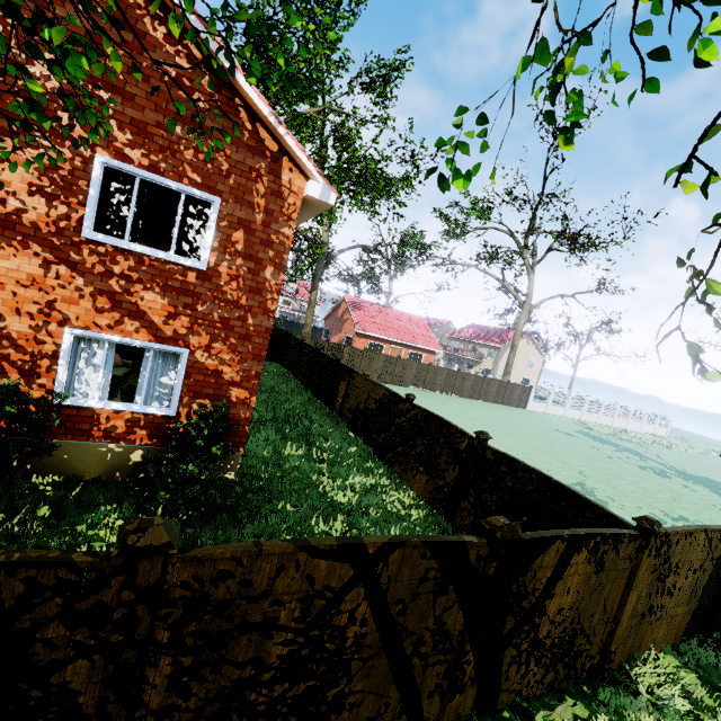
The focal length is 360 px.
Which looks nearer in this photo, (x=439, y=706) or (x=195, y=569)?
(x=195, y=569)

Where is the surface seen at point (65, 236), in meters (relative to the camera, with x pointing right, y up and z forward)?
(-5.01, 2.12, 6.13)

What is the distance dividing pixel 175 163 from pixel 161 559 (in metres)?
6.74

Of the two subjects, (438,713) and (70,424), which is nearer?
(438,713)

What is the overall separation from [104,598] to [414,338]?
122 ft

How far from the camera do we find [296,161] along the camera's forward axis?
7340 mm

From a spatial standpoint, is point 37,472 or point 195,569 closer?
point 195,569

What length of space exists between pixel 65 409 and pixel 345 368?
402 inches

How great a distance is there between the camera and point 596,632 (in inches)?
202

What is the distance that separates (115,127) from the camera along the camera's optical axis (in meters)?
6.12

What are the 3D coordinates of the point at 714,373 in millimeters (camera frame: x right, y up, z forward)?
(2486, -91, 2529)

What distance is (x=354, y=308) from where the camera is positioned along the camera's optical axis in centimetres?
3806

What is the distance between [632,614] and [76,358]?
33.6ft

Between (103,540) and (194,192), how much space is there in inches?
239

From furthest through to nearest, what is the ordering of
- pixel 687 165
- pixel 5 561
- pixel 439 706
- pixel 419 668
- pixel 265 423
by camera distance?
pixel 265 423 > pixel 439 706 > pixel 419 668 > pixel 5 561 > pixel 687 165

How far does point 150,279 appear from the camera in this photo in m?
6.75

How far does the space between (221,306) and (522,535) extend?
21.2 ft

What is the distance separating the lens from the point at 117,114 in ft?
20.0

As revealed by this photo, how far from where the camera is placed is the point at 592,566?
4727mm

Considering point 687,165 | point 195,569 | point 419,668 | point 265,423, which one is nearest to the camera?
point 687,165

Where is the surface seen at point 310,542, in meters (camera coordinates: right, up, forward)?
(-0.41, -1.49, 2.96)

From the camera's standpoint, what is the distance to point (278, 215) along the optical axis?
7441 mm

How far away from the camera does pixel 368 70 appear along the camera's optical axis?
2086 cm
